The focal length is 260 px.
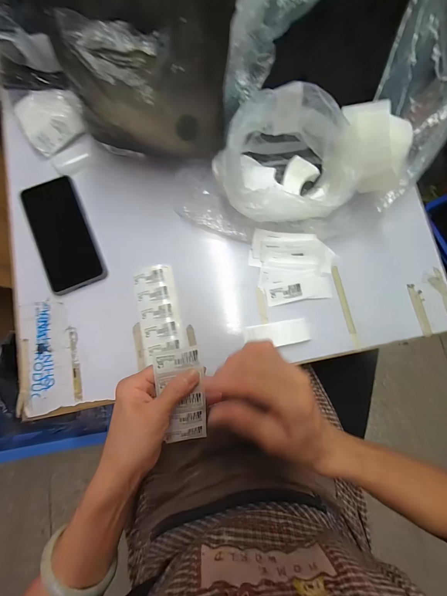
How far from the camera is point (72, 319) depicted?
0.36 m

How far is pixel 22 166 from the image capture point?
39.3 cm

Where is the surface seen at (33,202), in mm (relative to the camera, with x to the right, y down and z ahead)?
(-274, -138, 378)

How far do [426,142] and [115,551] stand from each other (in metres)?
0.59

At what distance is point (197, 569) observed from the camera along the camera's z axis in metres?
0.22

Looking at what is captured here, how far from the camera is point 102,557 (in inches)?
9.50

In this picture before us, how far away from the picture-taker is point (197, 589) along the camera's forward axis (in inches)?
7.91

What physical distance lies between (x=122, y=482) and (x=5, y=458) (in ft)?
2.07

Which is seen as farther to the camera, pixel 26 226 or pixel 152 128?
pixel 26 226

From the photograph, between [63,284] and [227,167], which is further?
[63,284]

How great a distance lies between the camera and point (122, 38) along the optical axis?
300 mm

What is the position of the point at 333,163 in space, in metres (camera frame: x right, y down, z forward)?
(0.138, -0.168, 0.329)

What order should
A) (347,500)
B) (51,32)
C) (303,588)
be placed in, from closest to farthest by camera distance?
(303,588) → (51,32) → (347,500)

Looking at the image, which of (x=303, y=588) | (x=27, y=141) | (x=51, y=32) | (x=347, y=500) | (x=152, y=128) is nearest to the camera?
(x=303, y=588)

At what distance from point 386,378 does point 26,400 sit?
4.006 feet

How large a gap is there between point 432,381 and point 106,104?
139.4cm

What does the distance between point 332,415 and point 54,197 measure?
523mm

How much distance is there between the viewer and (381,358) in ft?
3.67

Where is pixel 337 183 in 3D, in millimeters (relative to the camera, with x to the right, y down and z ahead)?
(146, -146, 335)

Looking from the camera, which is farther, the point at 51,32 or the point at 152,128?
the point at 152,128

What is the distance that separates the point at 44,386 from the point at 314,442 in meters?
0.34

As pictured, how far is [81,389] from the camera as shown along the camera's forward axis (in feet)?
1.14

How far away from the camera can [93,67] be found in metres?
0.25
